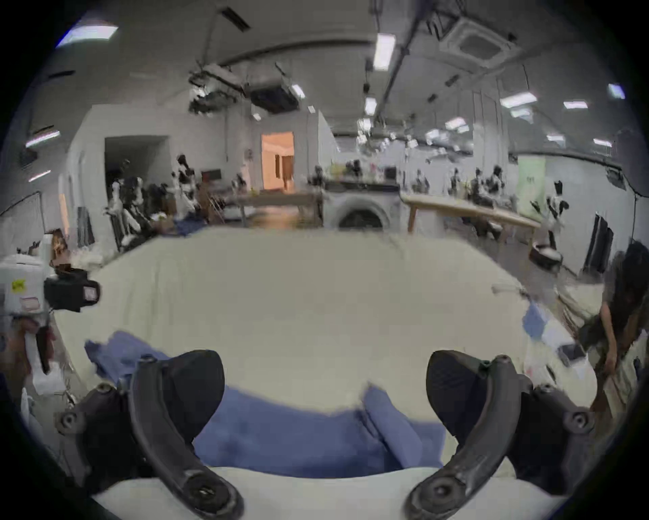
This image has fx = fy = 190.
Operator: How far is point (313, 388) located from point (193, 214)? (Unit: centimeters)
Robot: About 404.4 cm apart.
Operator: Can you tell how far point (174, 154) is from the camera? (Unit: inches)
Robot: The camera is 136.2 in from point (174, 154).
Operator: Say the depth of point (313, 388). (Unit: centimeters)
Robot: Close to 26.7 cm.
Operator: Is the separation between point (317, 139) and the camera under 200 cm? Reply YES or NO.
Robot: NO
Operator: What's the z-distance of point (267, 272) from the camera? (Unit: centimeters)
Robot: I'd say 62.0 cm.
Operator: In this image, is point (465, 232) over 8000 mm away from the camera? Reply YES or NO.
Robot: NO
